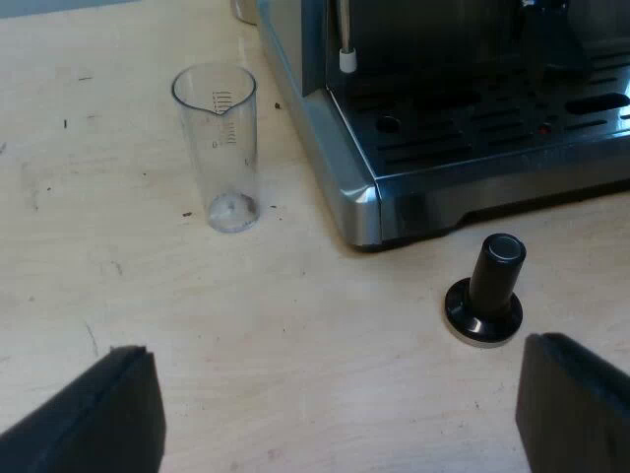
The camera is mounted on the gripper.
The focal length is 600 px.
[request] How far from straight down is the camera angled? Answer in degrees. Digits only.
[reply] 42
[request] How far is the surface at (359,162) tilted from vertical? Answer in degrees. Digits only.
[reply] 74
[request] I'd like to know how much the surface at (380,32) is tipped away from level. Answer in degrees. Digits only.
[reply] 90
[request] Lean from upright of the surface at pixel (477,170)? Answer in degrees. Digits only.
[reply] 73
